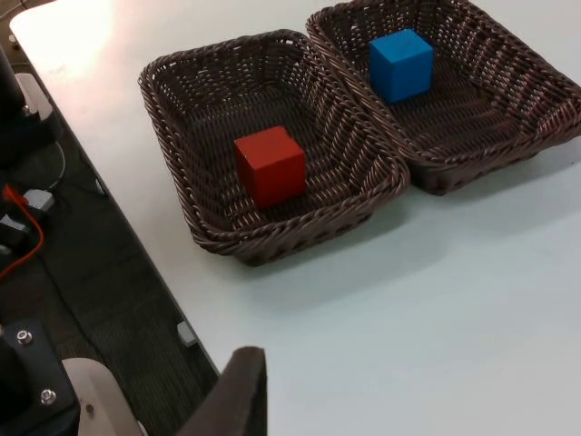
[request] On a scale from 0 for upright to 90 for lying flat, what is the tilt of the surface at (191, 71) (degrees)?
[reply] Approximately 19 deg
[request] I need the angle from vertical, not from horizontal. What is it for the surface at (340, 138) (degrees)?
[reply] Approximately 21 deg
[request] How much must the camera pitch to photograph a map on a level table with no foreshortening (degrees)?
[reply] Approximately 43 deg
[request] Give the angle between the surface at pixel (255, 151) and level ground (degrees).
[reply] Approximately 4 deg
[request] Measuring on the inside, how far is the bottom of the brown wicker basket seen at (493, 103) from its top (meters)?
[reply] Approximately 0.055 m
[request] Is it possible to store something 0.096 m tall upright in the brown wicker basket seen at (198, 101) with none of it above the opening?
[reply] No
